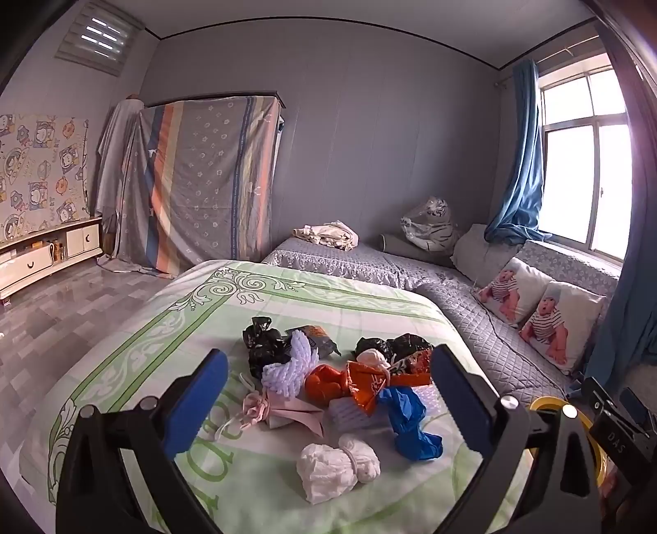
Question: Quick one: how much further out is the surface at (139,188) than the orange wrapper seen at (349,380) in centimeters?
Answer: 152.2 cm

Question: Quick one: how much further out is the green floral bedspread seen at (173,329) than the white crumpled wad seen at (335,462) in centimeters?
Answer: 20.4 cm

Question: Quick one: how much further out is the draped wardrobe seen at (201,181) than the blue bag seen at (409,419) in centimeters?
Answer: 157.3 cm

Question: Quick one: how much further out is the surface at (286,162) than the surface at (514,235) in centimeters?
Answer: 77.3 cm

